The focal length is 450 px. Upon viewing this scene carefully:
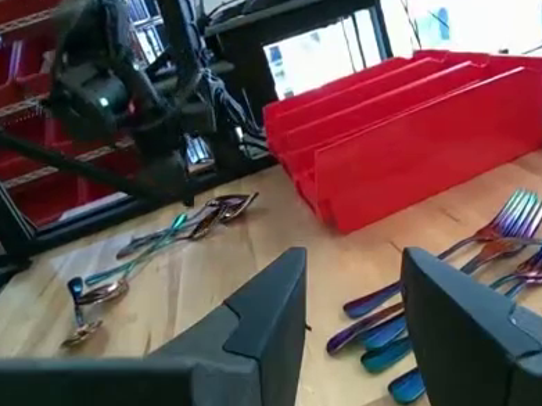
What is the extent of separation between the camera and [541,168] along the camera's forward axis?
43.2cm

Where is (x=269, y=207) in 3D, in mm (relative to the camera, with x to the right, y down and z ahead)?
(0, 5, 593)

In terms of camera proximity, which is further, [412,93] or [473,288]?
[412,93]

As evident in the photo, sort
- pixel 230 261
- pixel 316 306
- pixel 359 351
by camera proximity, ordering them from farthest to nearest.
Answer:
pixel 230 261, pixel 316 306, pixel 359 351

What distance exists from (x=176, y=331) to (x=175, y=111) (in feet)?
0.892

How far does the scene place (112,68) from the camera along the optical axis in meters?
0.509

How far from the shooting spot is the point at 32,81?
83.49 inches

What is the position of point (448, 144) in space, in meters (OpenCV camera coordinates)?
(0.176, -0.058, 0.429)

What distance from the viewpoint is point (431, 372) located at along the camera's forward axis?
84 mm

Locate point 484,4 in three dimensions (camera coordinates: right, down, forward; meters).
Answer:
(1.680, -1.564, 3.327)

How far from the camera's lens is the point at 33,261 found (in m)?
0.727

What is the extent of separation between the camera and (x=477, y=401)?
0.216ft

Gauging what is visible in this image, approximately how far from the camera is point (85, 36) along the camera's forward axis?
0.498 meters

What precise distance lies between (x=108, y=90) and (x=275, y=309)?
0.479 m

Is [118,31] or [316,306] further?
[118,31]

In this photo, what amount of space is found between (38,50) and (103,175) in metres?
1.881

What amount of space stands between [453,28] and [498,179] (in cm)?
343.1

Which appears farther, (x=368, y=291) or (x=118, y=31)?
(x=118, y=31)

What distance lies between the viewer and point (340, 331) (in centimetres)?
33.4

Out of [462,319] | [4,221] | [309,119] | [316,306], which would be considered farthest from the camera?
[4,221]

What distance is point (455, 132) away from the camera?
0.425 metres

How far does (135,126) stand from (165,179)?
7.4cm

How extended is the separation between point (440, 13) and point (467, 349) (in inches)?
149.66
